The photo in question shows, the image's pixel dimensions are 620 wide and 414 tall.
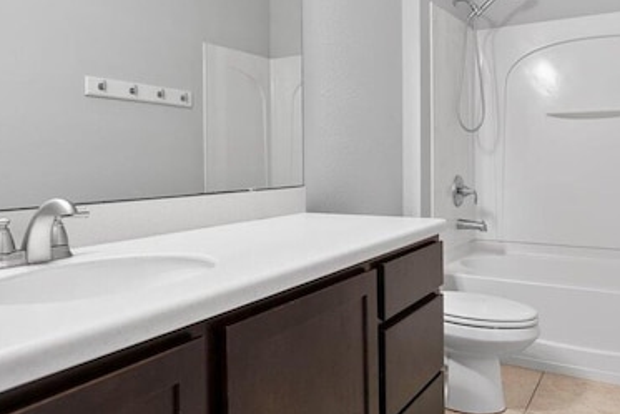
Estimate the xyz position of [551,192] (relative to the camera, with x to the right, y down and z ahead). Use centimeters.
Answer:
(142, -9, 294)

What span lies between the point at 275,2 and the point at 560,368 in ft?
6.62

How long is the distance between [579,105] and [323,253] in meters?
2.43

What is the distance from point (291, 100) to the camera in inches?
70.2

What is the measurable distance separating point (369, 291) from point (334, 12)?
1239 millimetres

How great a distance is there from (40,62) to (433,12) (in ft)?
6.48

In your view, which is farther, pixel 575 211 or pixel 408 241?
pixel 575 211

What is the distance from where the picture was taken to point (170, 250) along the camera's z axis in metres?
1.14

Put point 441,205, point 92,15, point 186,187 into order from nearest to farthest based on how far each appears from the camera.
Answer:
point 92,15 → point 186,187 → point 441,205

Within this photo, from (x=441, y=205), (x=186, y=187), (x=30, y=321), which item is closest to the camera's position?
(x=30, y=321)

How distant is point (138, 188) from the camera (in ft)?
4.31

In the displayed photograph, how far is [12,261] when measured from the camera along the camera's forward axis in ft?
3.25

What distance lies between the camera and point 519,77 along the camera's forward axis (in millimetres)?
2984

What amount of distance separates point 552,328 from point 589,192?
922mm

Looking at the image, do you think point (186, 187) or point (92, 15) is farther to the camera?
point (186, 187)

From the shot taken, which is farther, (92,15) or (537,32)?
(537,32)

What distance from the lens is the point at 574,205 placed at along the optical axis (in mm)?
2879

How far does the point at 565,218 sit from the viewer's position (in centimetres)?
291

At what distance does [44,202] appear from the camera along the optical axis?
112 centimetres

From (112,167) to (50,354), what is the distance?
2.41 ft

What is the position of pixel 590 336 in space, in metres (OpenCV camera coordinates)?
(1.26, 0.58, 2.27)

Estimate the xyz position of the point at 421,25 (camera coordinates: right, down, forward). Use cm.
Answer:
(54, -88, 242)

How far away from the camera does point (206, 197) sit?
4.93 feet
